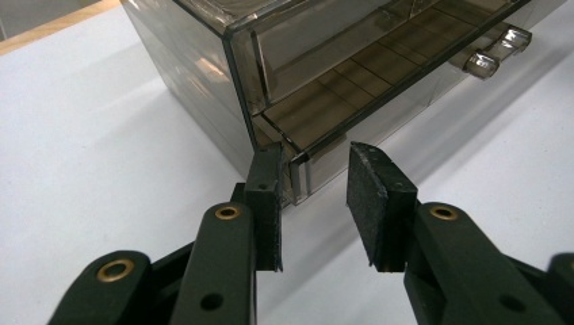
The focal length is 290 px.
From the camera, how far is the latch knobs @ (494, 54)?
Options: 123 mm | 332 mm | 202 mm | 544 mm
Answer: 123 mm
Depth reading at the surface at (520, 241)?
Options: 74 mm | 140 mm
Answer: 140 mm
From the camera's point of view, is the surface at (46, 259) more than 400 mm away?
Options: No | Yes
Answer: No
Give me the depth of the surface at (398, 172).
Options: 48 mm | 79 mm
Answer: 79 mm
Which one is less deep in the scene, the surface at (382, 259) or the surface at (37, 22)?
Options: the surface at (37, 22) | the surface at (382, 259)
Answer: the surface at (382, 259)
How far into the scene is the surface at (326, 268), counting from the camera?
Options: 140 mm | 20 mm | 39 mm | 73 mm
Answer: 140 mm
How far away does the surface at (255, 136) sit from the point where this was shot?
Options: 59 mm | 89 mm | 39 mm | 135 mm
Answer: 89 mm
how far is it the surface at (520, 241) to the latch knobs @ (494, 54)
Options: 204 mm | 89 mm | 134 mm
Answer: 89 mm
